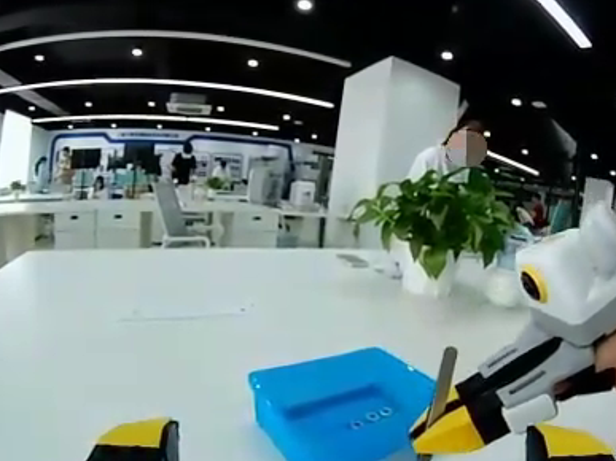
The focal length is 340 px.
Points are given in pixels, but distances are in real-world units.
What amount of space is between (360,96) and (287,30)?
1.102 m

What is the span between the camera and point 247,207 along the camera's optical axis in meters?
2.872

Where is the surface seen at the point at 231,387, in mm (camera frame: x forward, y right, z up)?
(359, -95, -181)

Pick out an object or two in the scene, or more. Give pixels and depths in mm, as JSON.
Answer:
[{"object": "potted plant", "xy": [441, 221], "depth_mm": 653}]

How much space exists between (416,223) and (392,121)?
262.3 cm

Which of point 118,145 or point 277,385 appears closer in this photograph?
point 277,385

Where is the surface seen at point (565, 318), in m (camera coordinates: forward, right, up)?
(0.150, 0.151, -0.050)

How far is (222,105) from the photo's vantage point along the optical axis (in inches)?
199.32

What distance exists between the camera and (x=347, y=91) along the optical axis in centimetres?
379.3

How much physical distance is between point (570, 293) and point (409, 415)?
7.38 inches

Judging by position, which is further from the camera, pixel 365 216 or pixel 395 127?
pixel 395 127

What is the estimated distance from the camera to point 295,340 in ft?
1.646

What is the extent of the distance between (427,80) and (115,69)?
4157mm

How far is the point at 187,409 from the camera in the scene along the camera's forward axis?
0.306m

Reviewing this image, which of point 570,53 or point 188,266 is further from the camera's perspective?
point 570,53

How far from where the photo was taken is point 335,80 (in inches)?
174.61

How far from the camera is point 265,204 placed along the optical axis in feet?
11.369

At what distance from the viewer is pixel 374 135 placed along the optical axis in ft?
10.391
